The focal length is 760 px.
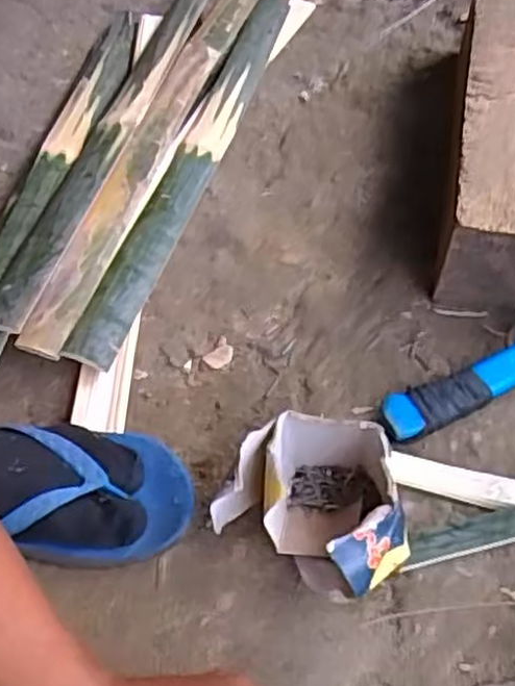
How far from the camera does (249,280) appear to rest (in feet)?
2.352

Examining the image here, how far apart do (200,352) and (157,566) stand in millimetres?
190

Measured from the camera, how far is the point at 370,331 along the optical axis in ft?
2.246

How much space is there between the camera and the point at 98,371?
2.144 ft

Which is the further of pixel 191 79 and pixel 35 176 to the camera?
pixel 191 79

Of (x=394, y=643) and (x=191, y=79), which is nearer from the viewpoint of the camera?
(x=394, y=643)

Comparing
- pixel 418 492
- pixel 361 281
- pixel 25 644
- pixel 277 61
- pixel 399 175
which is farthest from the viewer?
pixel 277 61

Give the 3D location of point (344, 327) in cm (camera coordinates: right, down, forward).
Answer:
(7.5, -1.6, 68.6)

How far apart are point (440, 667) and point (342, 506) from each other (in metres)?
0.115

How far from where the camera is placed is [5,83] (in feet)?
2.946

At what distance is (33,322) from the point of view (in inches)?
25.47

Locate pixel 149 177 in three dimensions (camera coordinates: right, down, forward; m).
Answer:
(-0.110, -0.170, 0.756)

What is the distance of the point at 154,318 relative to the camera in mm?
696

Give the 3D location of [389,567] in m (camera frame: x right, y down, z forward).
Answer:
(0.081, 0.140, 0.513)

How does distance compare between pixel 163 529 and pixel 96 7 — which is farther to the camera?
pixel 96 7

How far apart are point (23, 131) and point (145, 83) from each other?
158mm

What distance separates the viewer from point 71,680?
378 millimetres

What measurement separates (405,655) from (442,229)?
366mm

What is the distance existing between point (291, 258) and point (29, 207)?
26.3cm

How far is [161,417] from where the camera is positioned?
64.6cm

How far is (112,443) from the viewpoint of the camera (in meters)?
0.607

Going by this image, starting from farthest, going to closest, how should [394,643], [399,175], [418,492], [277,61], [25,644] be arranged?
[277,61]
[399,175]
[418,492]
[394,643]
[25,644]

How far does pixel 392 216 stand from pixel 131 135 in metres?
0.279
